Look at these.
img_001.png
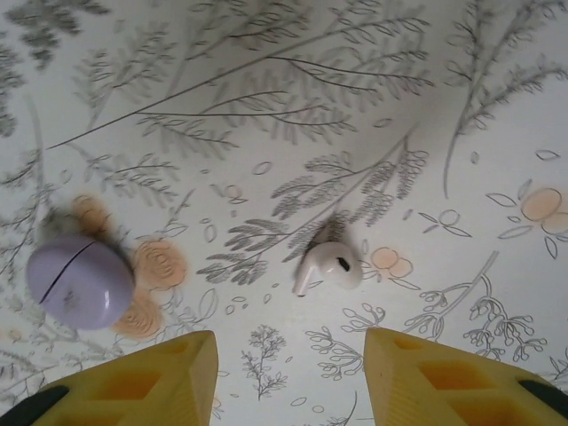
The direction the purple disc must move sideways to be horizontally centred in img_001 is right.
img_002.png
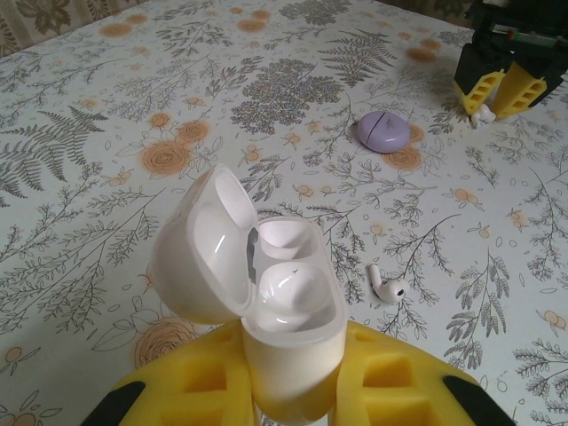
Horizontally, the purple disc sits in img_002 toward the right.
